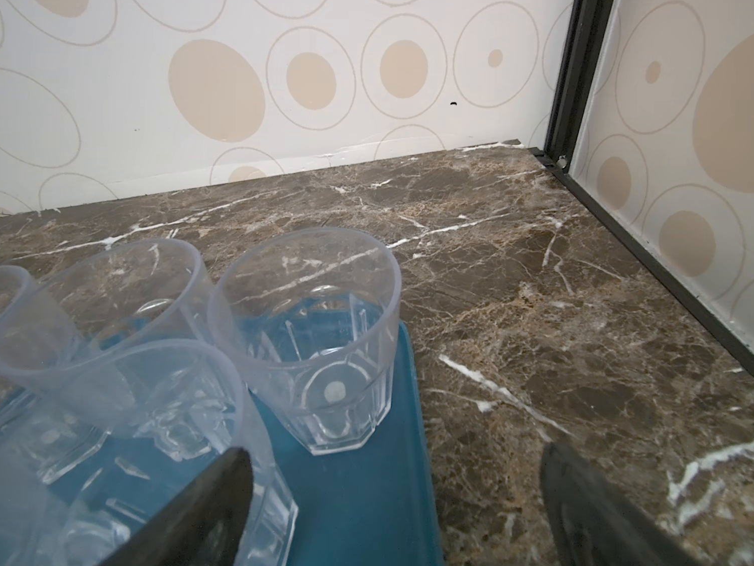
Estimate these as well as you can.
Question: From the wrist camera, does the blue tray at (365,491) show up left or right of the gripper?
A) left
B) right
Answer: A) left

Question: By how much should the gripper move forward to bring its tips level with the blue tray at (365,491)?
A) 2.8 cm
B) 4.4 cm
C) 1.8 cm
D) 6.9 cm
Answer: B) 4.4 cm

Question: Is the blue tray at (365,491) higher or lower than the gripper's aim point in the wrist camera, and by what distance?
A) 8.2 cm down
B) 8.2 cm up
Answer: A) 8.2 cm down

